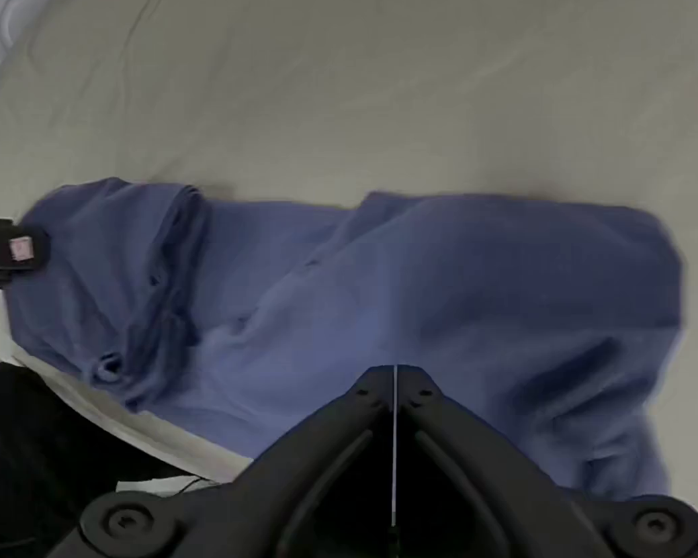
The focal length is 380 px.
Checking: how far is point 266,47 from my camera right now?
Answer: roughly 29.7 cm
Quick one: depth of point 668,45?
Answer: roughly 17.9 cm
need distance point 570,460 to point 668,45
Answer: roughly 29.8 cm
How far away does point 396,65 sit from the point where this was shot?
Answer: roughly 24.8 cm
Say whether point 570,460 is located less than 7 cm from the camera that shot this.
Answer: no
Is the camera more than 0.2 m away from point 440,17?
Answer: yes
